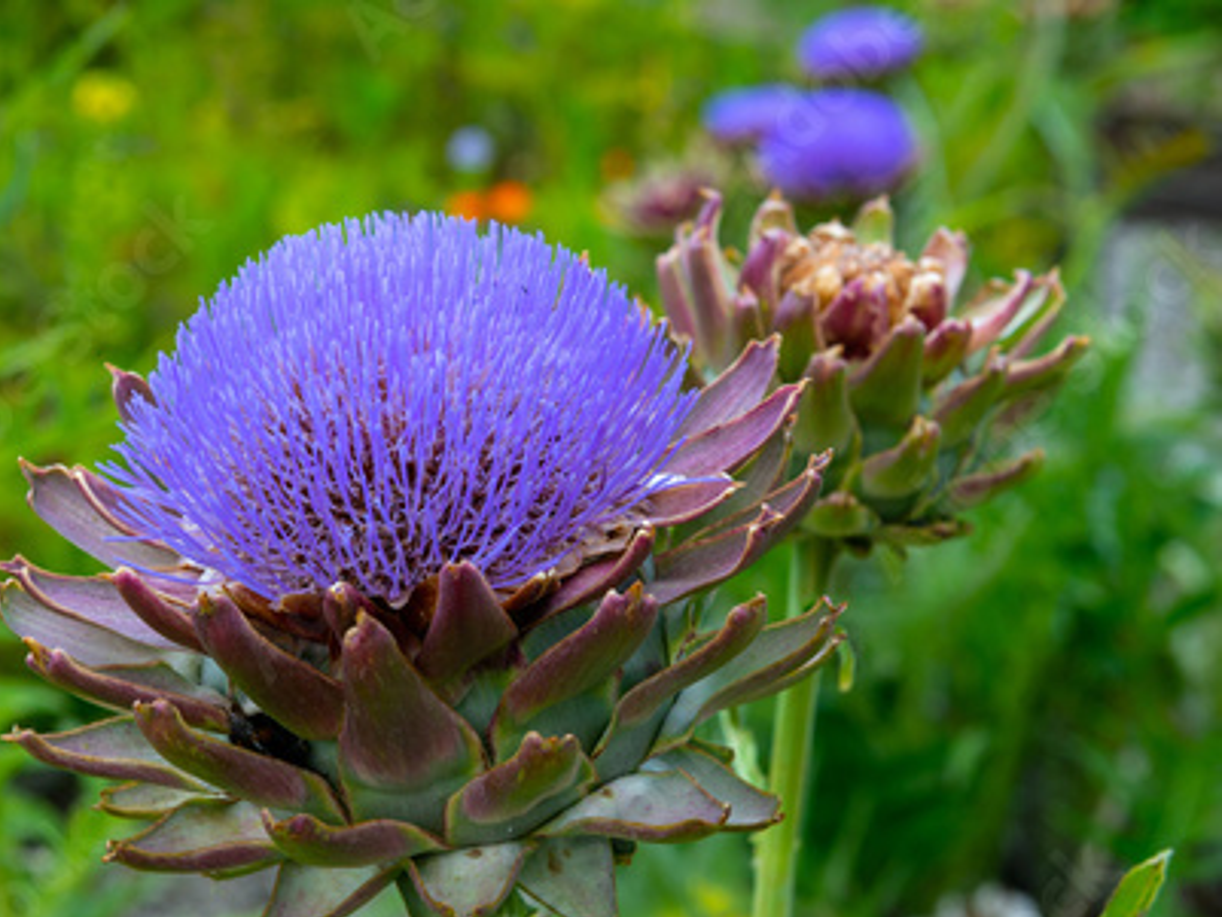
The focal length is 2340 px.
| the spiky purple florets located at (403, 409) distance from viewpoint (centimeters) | 34 |
